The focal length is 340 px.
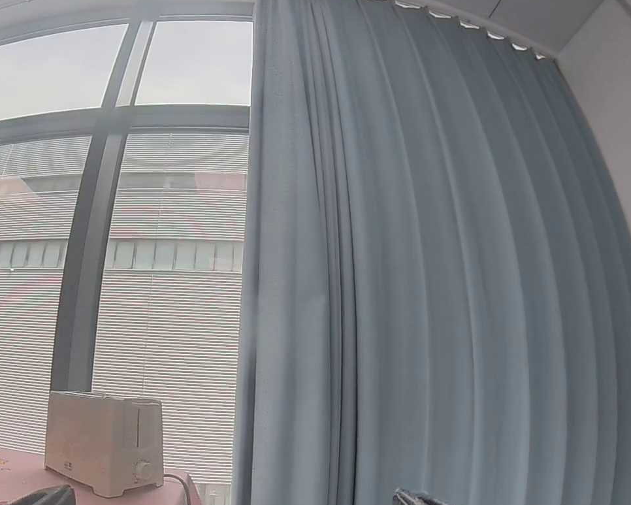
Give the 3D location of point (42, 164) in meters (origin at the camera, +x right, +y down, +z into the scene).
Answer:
(-1.098, -0.431, 1.141)

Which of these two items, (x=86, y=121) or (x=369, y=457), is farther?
(x=86, y=121)

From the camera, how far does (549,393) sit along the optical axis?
996 millimetres

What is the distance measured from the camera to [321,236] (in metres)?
0.944

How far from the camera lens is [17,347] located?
0.856 meters

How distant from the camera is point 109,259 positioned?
1040mm

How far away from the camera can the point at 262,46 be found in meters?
1.307

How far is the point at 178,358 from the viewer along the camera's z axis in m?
0.977

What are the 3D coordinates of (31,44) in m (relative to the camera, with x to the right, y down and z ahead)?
(-1.459, -1.275, 1.371)

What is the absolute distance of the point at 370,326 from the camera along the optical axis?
921 millimetres

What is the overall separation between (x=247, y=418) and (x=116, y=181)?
992 millimetres

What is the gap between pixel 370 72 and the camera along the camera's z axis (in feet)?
4.399

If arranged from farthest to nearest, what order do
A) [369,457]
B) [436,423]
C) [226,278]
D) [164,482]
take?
[226,278] > [436,423] > [369,457] > [164,482]

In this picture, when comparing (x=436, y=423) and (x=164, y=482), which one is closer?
(x=164, y=482)

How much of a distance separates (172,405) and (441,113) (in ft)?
4.768

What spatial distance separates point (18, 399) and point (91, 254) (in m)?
0.582

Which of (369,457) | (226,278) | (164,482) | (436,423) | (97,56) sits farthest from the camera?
(97,56)

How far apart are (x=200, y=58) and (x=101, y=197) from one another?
0.848m

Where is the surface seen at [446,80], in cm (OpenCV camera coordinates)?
(58.1, -75.0, 144.1)

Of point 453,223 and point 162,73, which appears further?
point 162,73

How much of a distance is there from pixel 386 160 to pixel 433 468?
963 mm

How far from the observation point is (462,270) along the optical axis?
1.086 m

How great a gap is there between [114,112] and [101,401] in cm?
118.7
